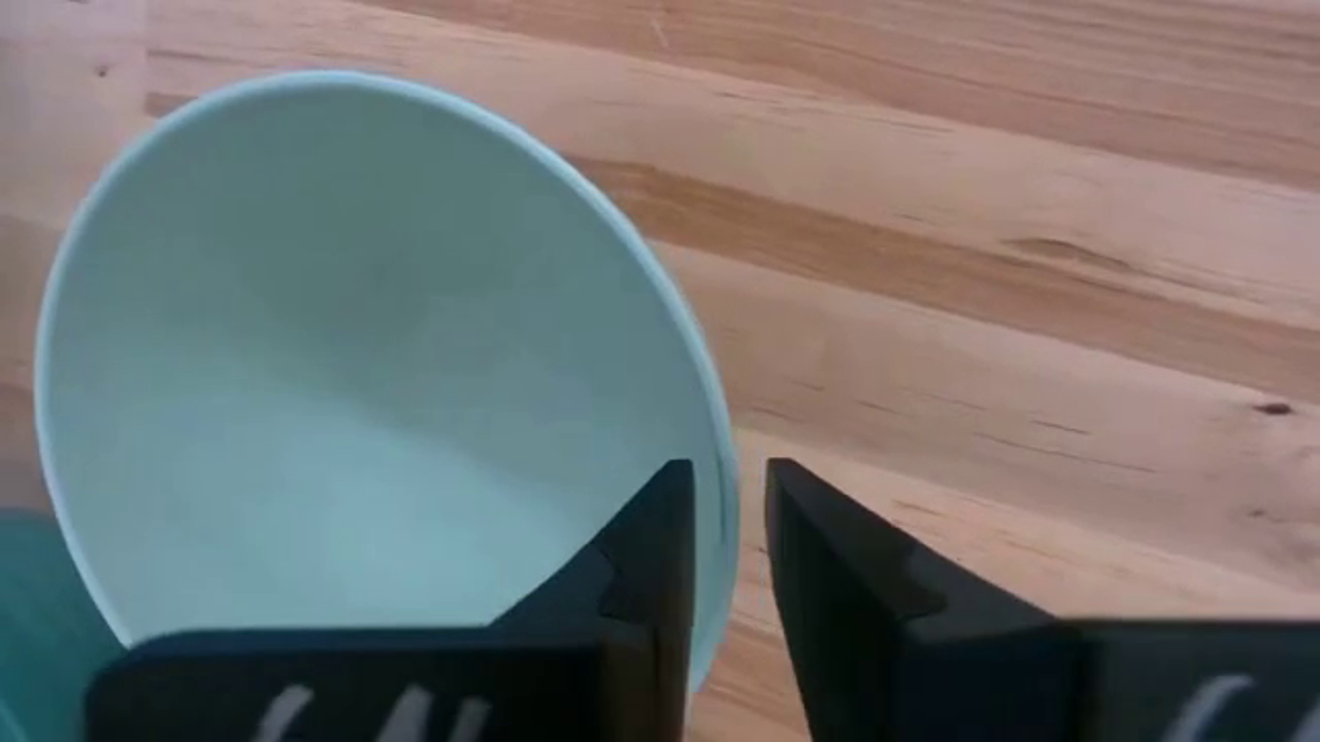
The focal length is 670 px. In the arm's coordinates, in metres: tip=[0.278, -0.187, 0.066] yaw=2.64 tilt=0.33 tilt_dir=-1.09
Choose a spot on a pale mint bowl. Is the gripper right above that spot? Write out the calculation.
Pale mint bowl: at (353, 372)
Going straight down, the gripper lands at: (792, 388)
Gap right in the image: about -0.113 m
Gap up in the image: about 0.005 m
Image right, in the arm's axes = (cos(yaw), sin(yaw)) = (cos(2.64), sin(2.64)) = (-0.877, 0.481)
Image up, in the arm's axes = (-sin(yaw), cos(yaw)) = (-0.481, -0.877)
Move = gap right * image right + gap up * image up = -0.113 * (-0.877, 0.481) + 0.005 * (-0.481, -0.877) = (0.097, -0.059) m
New position = tip + move = (0.278, -0.187) + (0.097, -0.059) = (0.375, -0.246) m
Length of the move = sqrt(0.097^2 + (-0.059)^2) = 0.114 m
Lined up (within 0.02 m)? 0.114 >= 0.02, so no
